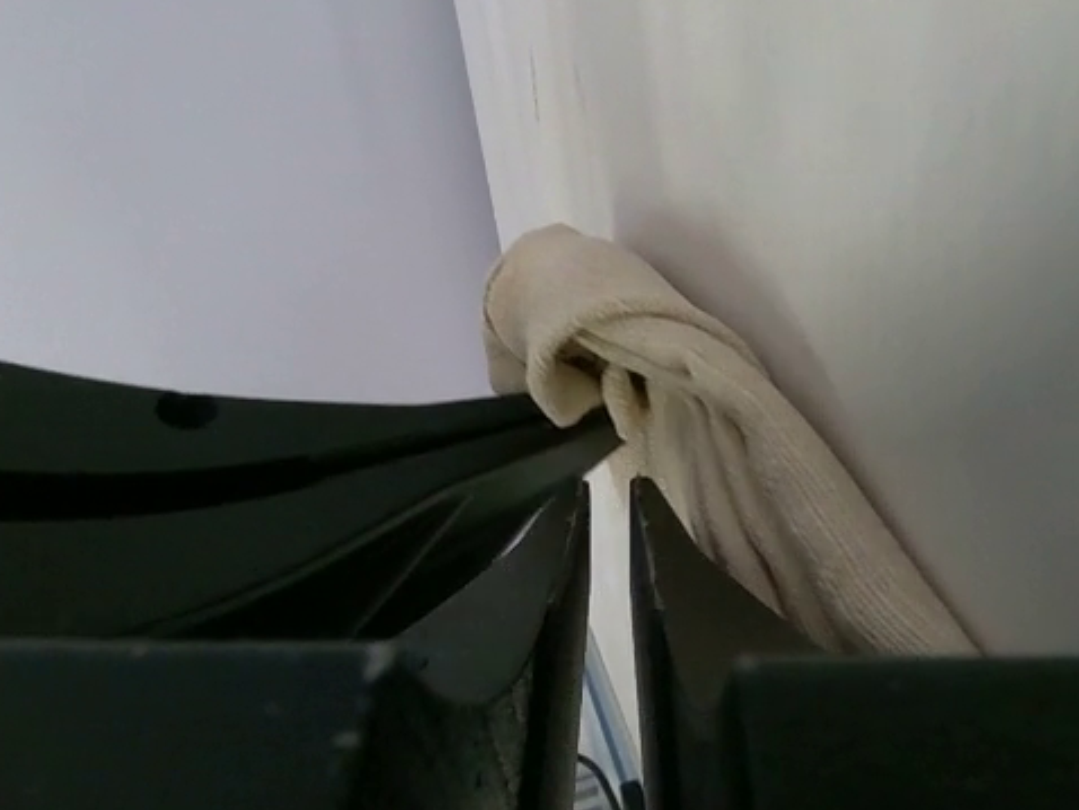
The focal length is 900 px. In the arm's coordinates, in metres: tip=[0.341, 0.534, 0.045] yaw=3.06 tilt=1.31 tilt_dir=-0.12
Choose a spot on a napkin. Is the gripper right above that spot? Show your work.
Napkin: pixel (737, 463)
Going straight down, the gripper lands at: (602, 510)
Offset right in the image ~ 0.012 m
Offset up in the image ~ 0.023 m
Image right, in the arm's axes = (cos(yaw), sin(yaw)) = (cos(3.06), sin(3.06)) = (-0.997, 0.082)
Image up, in the arm's axes = (-sin(yaw), cos(yaw)) = (-0.082, -0.997)
Move = offset right * image right + offset up * image up = 0.012 * (-0.997, 0.082) + 0.023 * (-0.082, -0.997) = (-0.014, -0.022) m
Target = tip + move = (0.341, 0.534) + (-0.014, -0.022) = (0.327, 0.512) m
Length of the move = sqrt((-0.014)**2 + (-0.022)**2) = 0.026 m
Lined up (within 0.02 m)? 0.026 >= 0.02, so no
